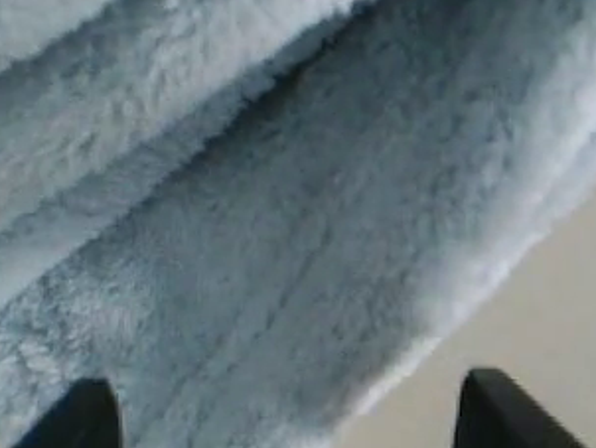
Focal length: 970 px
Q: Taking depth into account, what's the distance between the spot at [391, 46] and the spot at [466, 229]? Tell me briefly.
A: About 26 millimetres, straight-line.
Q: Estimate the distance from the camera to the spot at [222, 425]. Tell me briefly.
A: Approximately 141 millimetres.
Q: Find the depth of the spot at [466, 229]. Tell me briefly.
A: Looks like 112 millimetres.
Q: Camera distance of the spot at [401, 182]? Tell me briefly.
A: Depth: 118 millimetres.
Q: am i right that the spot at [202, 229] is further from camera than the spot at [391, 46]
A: Yep.
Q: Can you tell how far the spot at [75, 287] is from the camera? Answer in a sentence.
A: I'd estimate 152 millimetres.
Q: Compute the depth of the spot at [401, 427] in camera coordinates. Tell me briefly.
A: Around 161 millimetres.
